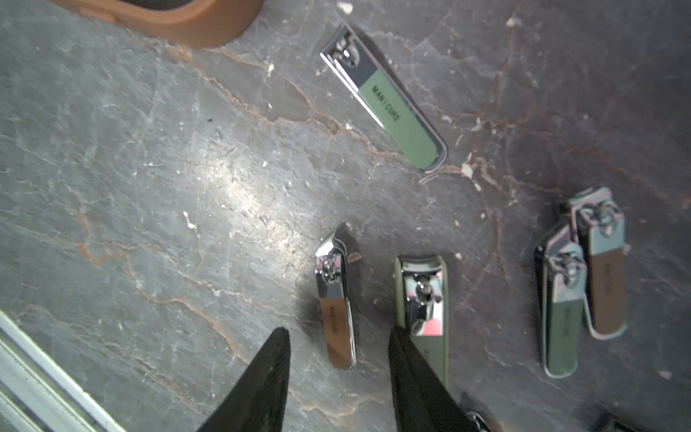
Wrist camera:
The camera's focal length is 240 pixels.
1. Find the depth of the spot at column 361, row 397. (in cm) Round it.
11 cm
2. Find the distance between the spot at column 547, row 250 and the camera. (in cm) Round it.
9 cm
3. Distance, the spot at column 97, row 153 to the spot at column 487, row 139 (cm)? Round it.
17 cm
